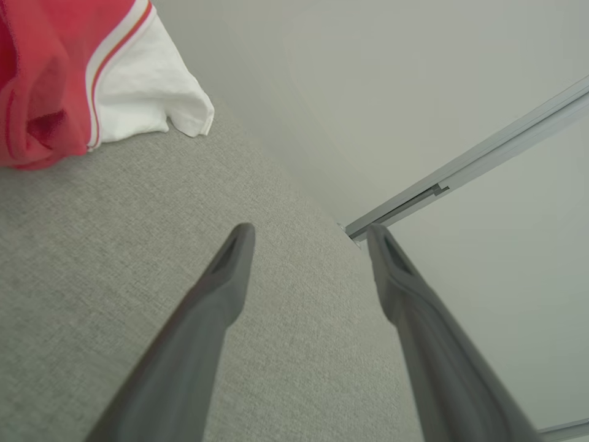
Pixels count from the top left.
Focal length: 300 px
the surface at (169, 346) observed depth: 6.6 cm
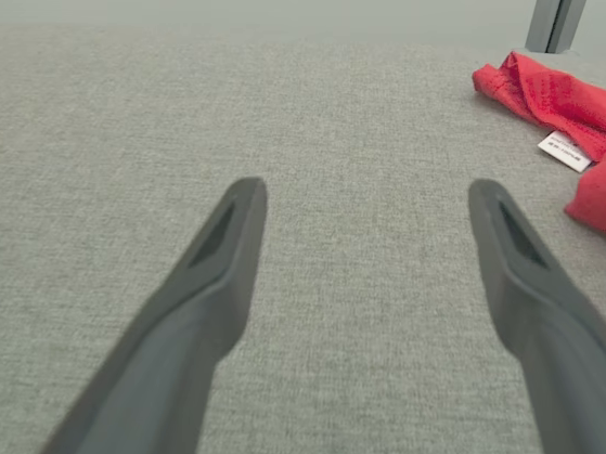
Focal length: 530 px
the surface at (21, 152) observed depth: 28.0 cm
